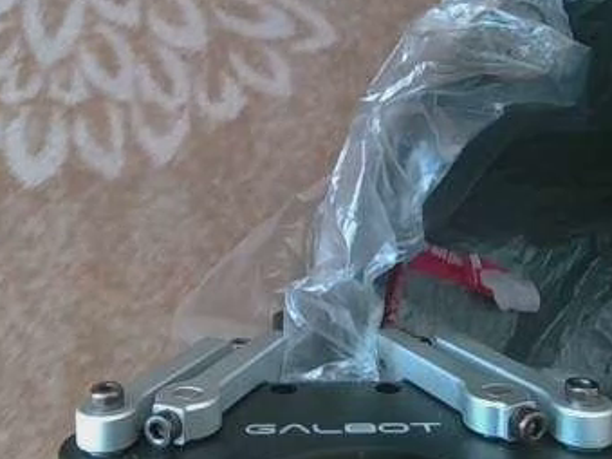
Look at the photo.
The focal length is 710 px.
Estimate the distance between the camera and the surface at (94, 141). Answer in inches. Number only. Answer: 18.8
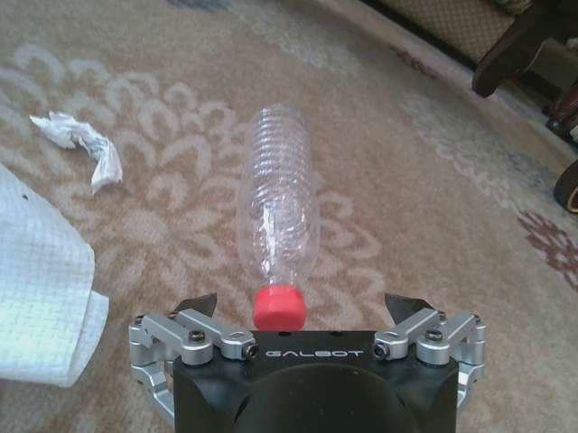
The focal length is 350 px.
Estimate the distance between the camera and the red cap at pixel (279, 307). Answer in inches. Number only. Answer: 8.0
